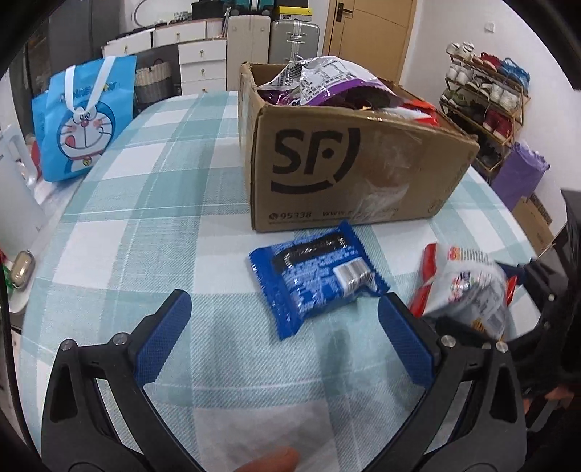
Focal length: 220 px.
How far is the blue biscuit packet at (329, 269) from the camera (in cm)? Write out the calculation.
Physical span ~ 8.4 cm
Opposite edges: (265, 295), (367, 255)
Span in pixels = sqrt((367 - 265)**2 + (295 - 255)**2) = 110 px
Distance from the camera = focal length * physical span / span in pixels = 220 * 8.4 / 110 = 16.8 cm
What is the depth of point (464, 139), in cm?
15.6
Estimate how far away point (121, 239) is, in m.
0.193
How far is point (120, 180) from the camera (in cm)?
25.5
